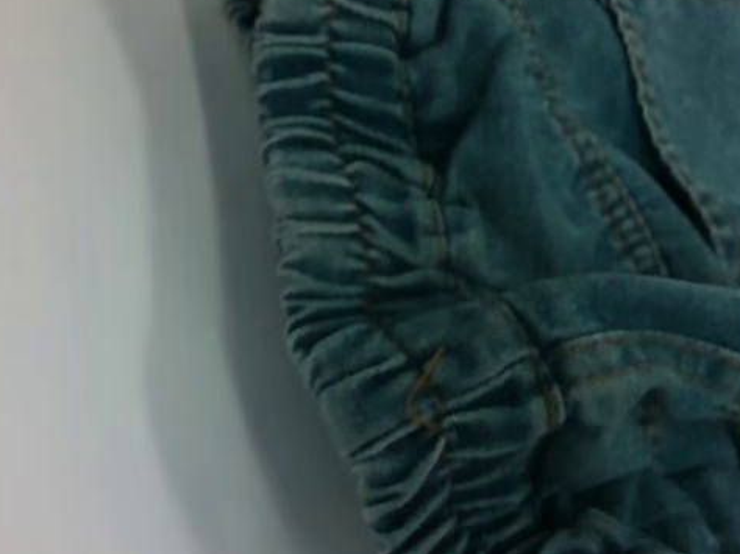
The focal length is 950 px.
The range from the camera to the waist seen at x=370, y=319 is 19.5cm.
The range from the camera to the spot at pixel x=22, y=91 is 18.9cm.
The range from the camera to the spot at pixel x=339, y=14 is 21.4cm.
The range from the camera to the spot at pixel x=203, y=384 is 18.8cm.
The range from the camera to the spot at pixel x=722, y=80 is 31.1cm.
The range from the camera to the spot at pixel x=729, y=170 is 29.6cm.
